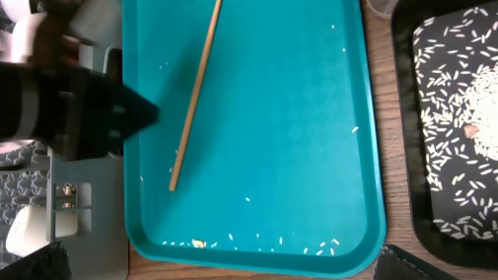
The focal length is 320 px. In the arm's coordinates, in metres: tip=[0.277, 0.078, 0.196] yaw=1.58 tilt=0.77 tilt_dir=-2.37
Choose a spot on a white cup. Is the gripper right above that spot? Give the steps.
White cup: at (29, 228)
Spot straight below the gripper: (359, 207)
Error right in the image ~ -0.335 m
Error up in the image ~ -0.037 m
Image right, in the arm's axes = (cos(yaw), sin(yaw)) = (cos(1.58), sin(1.58)) = (-0.009, 1.000)
Image up, in the arm's axes = (-sin(yaw), cos(yaw)) = (-1.000, -0.009)
Move = error right * image right + error up * image up = -0.335 * (-0.009, 1.000) + (-0.037) * (-1.000, -0.009) = (0.040, -0.335) m
New position = tip + move = (0.277, 0.078) + (0.040, -0.335) = (0.317, -0.257) m
Distance to move = sqrt(0.040**2 + (-0.335)**2) = 0.337 m
Lined up (within 0.02 m)? 0.337 >= 0.02, so no
